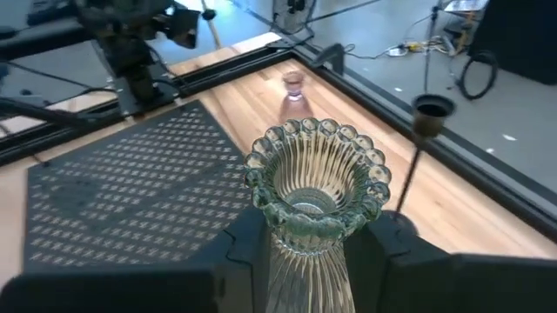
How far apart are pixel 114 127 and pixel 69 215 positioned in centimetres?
21.6

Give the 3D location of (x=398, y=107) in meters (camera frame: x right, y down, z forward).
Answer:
(0.810, -0.338, 1.876)

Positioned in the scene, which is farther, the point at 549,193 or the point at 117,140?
the point at 549,193

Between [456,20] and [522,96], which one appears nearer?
[522,96]

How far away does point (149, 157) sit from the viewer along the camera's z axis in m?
0.518

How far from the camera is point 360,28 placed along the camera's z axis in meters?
2.766

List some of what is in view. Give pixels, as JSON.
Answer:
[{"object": "olive-green glass holder", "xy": [315, 186]}]

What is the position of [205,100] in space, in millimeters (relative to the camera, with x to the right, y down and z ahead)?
(-158, -129, 634)

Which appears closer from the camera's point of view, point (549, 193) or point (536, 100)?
point (549, 193)

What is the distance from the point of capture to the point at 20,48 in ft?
2.899

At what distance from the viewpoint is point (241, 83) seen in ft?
2.194

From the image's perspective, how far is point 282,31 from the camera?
8.581 ft

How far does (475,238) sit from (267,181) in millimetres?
382

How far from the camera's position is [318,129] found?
0.087 meters

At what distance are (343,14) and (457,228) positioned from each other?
10.479 feet

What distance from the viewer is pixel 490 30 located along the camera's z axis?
6.400ft

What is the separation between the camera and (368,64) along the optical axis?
7.534 feet

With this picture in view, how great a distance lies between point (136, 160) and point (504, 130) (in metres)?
1.937
